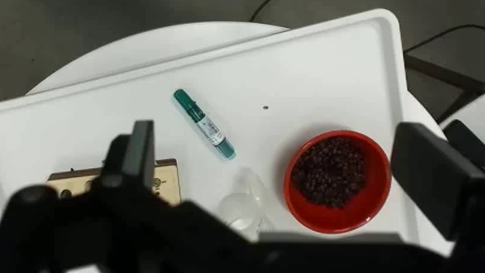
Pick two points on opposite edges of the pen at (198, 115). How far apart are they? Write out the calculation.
Actual span ≈ 13.5 cm
Opposite edges: (177, 89), (232, 157)
Span in the image = √((232 - 177)² + (157 - 89)²) = 87 px
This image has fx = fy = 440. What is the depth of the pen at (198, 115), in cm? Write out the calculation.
Depth = focal length × actual span / span in the image = 440 × 13.5 / 87 = 68.3 cm
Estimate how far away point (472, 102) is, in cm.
112.0
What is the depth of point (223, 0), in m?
1.454
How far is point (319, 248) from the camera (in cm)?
9.5
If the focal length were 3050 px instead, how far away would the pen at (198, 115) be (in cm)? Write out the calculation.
Depth = focal length × actual span / span in the image = 3050 × 13.5 / 87 = 473.3 cm
